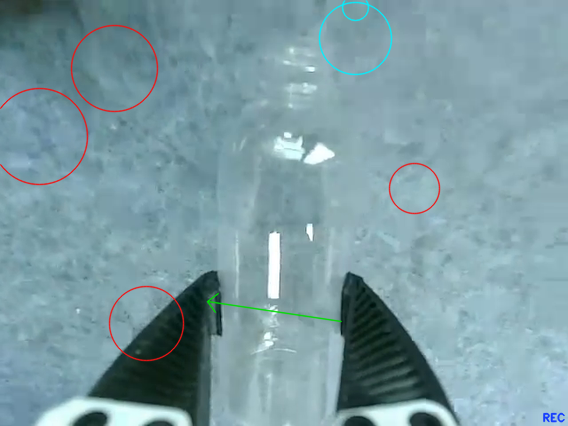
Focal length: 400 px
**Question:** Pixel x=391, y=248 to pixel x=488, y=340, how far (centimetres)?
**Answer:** 5.7 cm.

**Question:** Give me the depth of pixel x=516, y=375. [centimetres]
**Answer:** 16.3 cm.

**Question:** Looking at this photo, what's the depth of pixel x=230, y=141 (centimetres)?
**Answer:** 13.3 cm.

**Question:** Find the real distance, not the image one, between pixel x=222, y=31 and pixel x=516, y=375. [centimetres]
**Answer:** 17.1 cm.

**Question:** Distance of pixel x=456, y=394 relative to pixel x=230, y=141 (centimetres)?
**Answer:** 13.6 cm.

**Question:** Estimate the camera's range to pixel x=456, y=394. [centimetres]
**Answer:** 16.6 cm.

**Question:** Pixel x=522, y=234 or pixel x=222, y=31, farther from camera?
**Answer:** Pixel x=522, y=234.

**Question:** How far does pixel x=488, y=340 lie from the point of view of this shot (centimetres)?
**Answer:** 15.9 cm.

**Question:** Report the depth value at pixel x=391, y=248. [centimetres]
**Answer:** 14.6 cm.

